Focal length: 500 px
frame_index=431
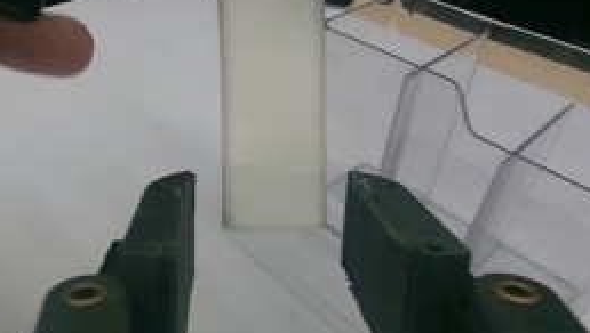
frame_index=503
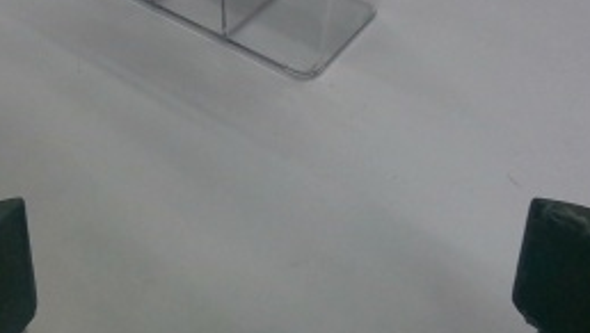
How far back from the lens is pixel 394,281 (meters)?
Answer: Roughly 0.153 metres.
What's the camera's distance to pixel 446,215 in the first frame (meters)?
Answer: Roughly 0.196 metres.
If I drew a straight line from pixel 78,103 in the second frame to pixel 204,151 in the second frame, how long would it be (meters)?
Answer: Roughly 0.056 metres.
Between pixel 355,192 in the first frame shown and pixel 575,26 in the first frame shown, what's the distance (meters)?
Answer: Roughly 1.684 metres.
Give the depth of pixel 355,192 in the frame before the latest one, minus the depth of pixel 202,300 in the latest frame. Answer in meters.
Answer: -0.046 metres.
